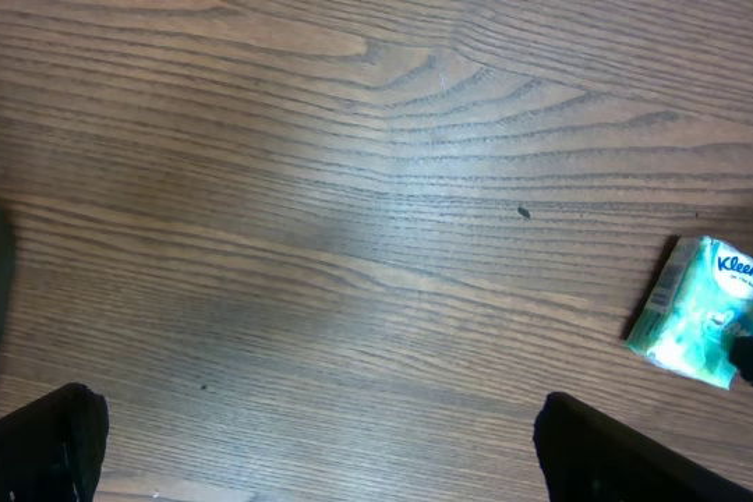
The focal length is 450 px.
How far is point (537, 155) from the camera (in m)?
0.26
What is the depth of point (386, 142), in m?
0.26
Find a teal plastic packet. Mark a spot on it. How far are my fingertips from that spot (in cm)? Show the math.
Where the fingertips would meet: pixel (314, 413), depth ≈ 9.5 cm
Teal plastic packet: pixel (702, 311), depth ≈ 24.9 cm
Forward = object depth - fingertip depth = 24.9 - 9.5 = 15.4 cm
Right of the fingertips ≈ 21.4 cm
Down from the fingertips ≈ -0.1 cm
Total distance = √(forward² + right² + down²) = √(15.4² + 21.4² + (-0.1)²) = 26.4 cm
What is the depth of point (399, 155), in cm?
26.0
